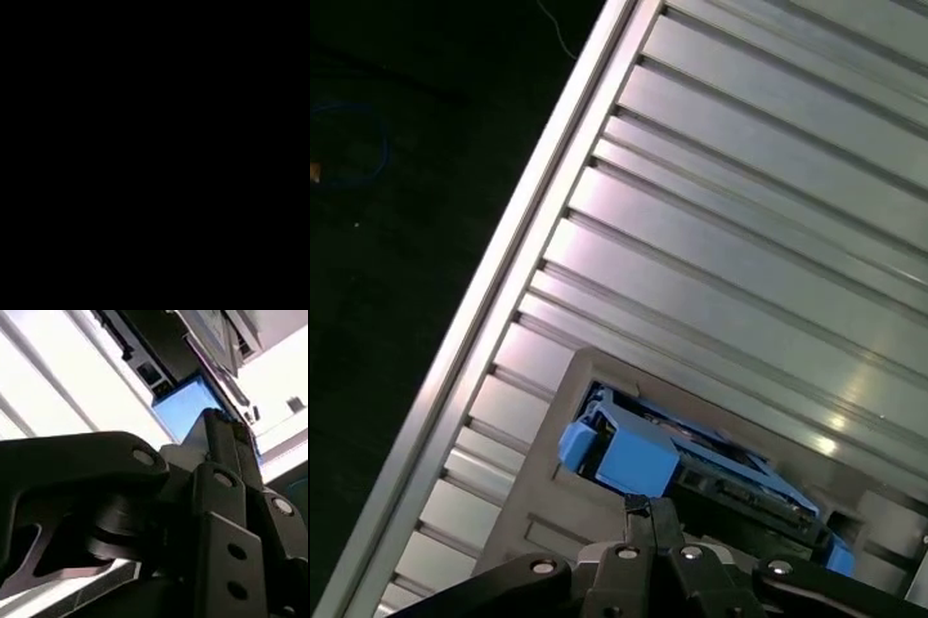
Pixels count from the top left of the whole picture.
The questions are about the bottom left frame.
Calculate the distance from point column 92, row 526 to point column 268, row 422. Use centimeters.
26.7 cm.
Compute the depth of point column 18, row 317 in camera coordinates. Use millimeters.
335 mm.
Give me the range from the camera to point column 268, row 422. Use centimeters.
36.1 cm.
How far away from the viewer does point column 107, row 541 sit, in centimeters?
11.3 cm.
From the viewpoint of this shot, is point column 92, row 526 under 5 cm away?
No.
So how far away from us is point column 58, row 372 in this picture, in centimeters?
35.2 cm.
